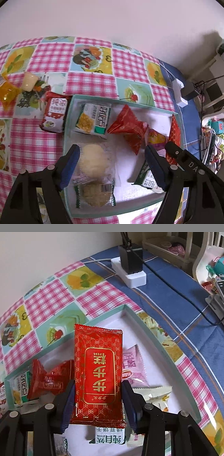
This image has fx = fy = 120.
The pink packet seen at (132, 365) vs the power strip seen at (136, 280): is the first one farther from the camera? (Y/N)
N.
Between the surface at (71, 260) and the tray seen at (153, 337), which is further from where the shot was taken?
The surface at (71, 260).
How far apart, point to point, are the tray seen at (153, 337) and the pink packet seen at (132, 365)? I need it in centimeters. A rough figure will do.
6 centimeters.
